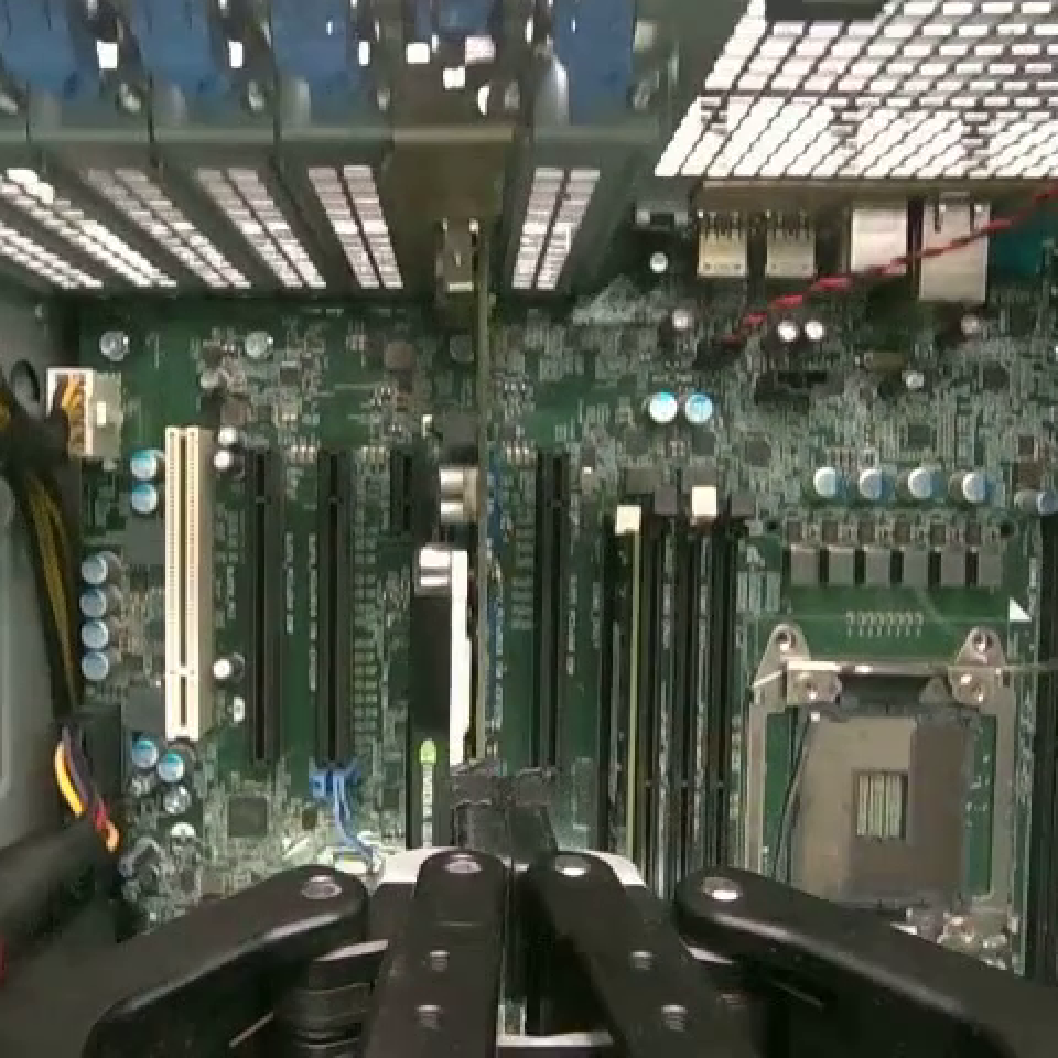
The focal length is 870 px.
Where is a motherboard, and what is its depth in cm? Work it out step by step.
Position in the image: (693, 585)
Edge pixels: (83, 602), (1041, 608)
Span in the image = sqrt((1041 - 83)^2 + (608 - 602)^2) = 958 px
True span ≈ 27.2 cm
Depth = focal length * true span / span in the image = 870 * 27.2 / 958 = 24.7 cm
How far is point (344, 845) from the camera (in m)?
0.250
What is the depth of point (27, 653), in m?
0.234
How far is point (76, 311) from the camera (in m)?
0.248
